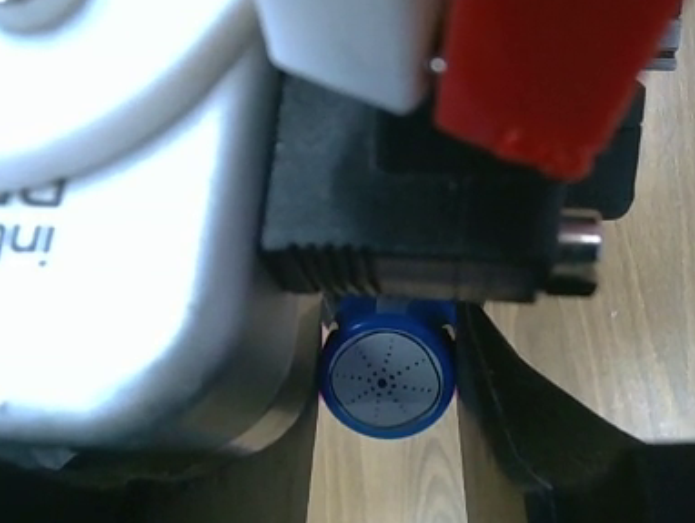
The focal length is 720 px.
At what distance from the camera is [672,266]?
36.5cm

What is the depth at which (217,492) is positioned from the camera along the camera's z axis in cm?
6.9

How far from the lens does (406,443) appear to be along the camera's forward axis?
412 mm

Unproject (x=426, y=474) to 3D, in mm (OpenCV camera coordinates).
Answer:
(45, 120, 408)

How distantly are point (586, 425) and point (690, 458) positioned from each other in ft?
0.161

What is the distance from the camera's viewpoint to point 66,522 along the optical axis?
0.152 ft

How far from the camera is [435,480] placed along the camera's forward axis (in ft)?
1.335

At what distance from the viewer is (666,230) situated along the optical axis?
1.198 feet

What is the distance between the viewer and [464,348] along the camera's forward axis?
116 mm

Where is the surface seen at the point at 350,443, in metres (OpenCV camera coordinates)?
(0.002, 0.105, 0.422)

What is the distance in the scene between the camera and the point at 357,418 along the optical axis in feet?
0.455

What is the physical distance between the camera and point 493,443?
0.076 m

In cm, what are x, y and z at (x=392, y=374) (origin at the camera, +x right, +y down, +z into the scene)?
(0.8, 2.1, 13.4)
